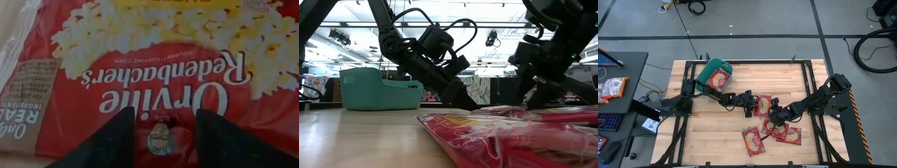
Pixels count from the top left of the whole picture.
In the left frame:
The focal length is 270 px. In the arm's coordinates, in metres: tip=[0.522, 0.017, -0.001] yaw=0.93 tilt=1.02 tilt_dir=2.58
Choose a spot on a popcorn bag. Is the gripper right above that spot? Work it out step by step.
Popcorn bag: pixel (193, 81)
Going straight down, the gripper lands at: (169, 122)
Offset right in the picture ≈ 0.010 m
Offset up in the picture ≈ 0.011 m
Picture right, in the arm's axes = (cos(yaw), sin(yaw)) = (cos(0.93), sin(0.93)) = (0.598, 0.802)
Picture up, in the arm's axes = (-sin(yaw), cos(yaw)) = (-0.802, 0.598)
Move = offset right × picture right + offset up × picture up = 0.010 × (0.598, 0.802) + 0.011 × (-0.802, 0.598) = (-0.003, 0.015) m
Goal = tip + move = (0.522, 0.017) + (-0.003, 0.015) = (0.519, 0.032) m
Length of the move = √((-0.003)² + 0.015²) = 0.015 m
Lined up (within 0.02 m)? 0.015 < 0.02, so yes
